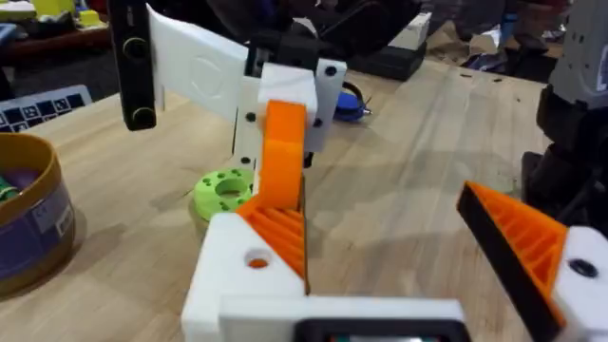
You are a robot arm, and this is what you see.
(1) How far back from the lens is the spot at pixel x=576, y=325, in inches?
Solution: 5.9 inches
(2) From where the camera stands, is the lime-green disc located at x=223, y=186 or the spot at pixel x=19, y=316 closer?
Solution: The spot at pixel x=19, y=316
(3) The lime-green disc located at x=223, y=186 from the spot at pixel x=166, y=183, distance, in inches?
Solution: 3.2 inches
